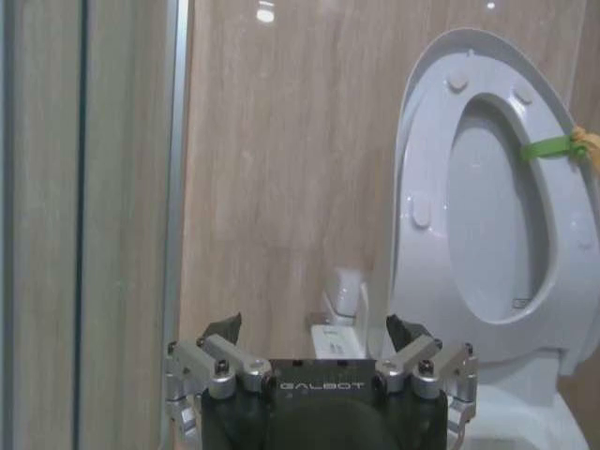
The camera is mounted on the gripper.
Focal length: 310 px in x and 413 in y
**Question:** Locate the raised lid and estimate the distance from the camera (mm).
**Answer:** (492, 226), 565 mm

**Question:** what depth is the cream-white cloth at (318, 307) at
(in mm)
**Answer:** I don't see the cream-white cloth anywhere in the frame.

